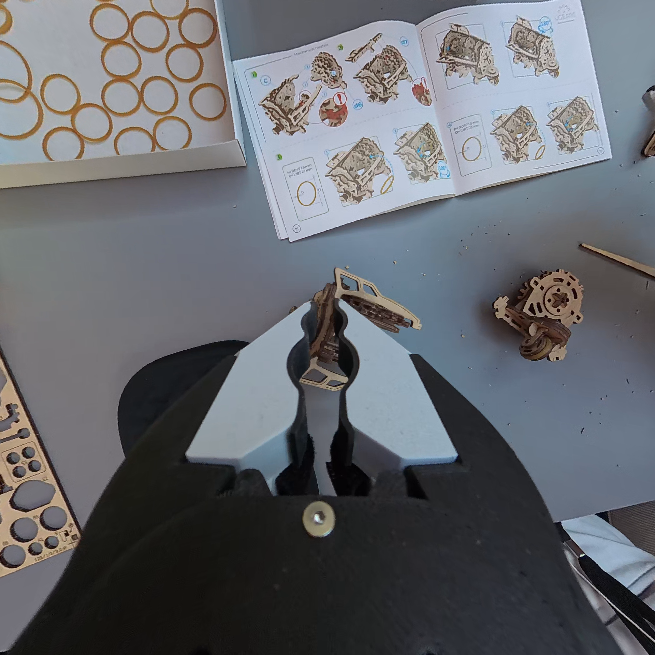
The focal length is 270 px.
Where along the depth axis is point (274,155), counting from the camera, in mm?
217
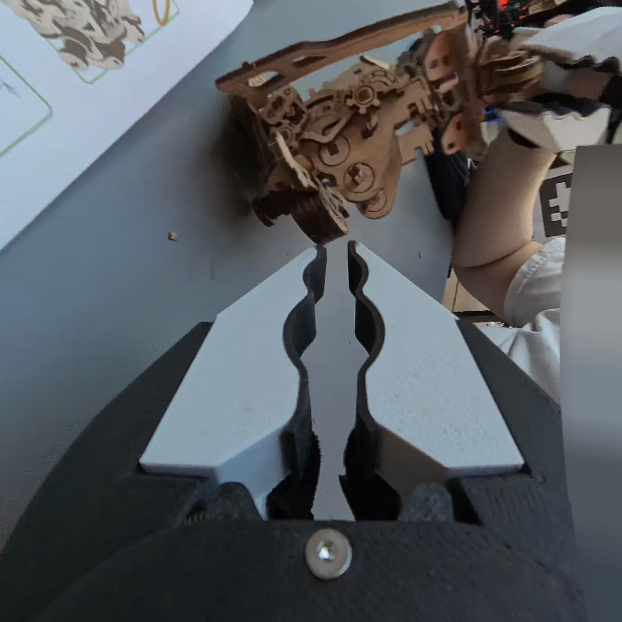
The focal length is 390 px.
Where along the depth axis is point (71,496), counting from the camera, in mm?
66
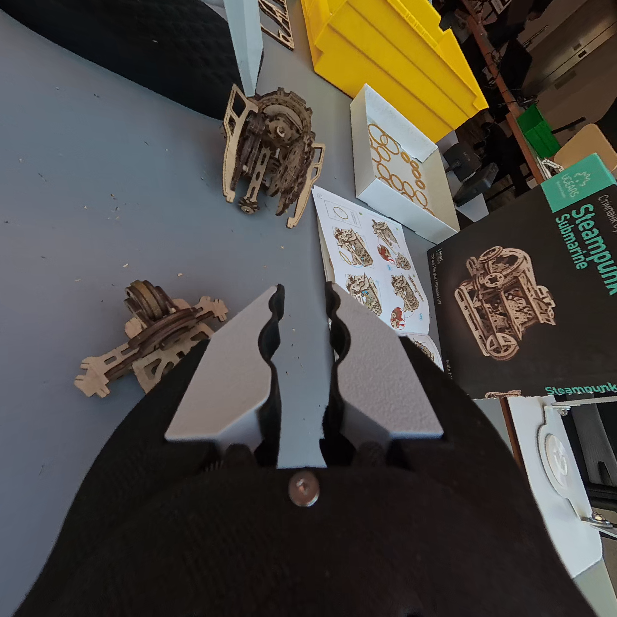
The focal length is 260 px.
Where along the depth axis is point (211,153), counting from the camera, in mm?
215
